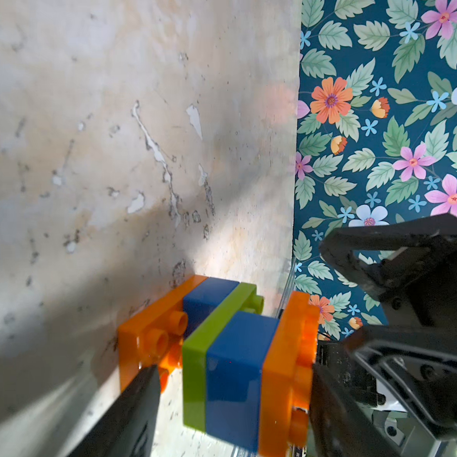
> Along the hand's own axes, what displacement gets it to the orange brick at (x=293, y=350)? Roughly is fine.
right by 2 centimeters, up by 1 centimeter, forward by 0 centimeters
> in the cam frame, jaws up or down toward the block at (x=236, y=353)
up
